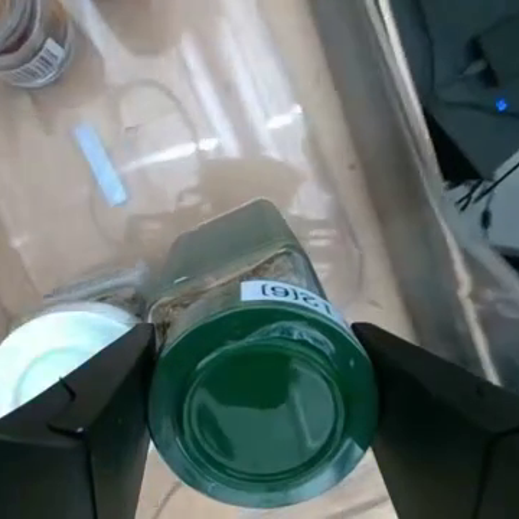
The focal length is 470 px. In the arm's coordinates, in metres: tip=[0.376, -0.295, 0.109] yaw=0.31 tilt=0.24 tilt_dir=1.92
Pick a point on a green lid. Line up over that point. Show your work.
Green lid: pixel (264, 411)
Where the gripper would land: (251, 341)
Error right in the image ≈ 0.000 m
Error up in the image ≈ -0.005 m
Image right, in the arm's axes = (cos(yaw), sin(yaw)) = (cos(0.31), sin(0.31)) = (0.952, 0.305)
Image up, in the arm's axes = (-sin(yaw), cos(yaw)) = (-0.305, 0.952)
Move = error right · image right + error up · image up = 0.000 · (0.952, 0.305) + (-0.005) · (-0.305, 0.952) = (0.002, -0.005) m
Target = tip + move = (0.376, -0.295) + (0.002, -0.005) = (0.378, -0.300) m
Length of the move = √(0.002² + (-0.005)²) = 0.005 m
Lined up before moving (within 0.02 m)? 0.005 < 0.02, so yes
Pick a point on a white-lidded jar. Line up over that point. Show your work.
White-lidded jar: pixel (32, 355)
Where the gripper would land: (251, 341)
Error right in the image ≈ -0.054 m
Error up in the image ≈ -0.006 m
Image right, in the arm's axes = (cos(yaw), sin(yaw)) = (cos(0.31), sin(0.31)) = (0.952, 0.305)
Image up, in the arm's axes = (-sin(yaw), cos(yaw)) = (-0.305, 0.952)
Move = error right · image right + error up · image up = -0.054 · (0.952, 0.305) + (-0.006) · (-0.305, 0.952) = (-0.050, -0.022) m
Target = tip + move = (0.376, -0.295) + (-0.050, -0.022) = (0.326, -0.317) m
Length of the move = √((-0.050)² + (-0.022)²) = 0.055 m
Lined up before moving (within 0.02 m)? 0.055 ≥ 0.02, so no
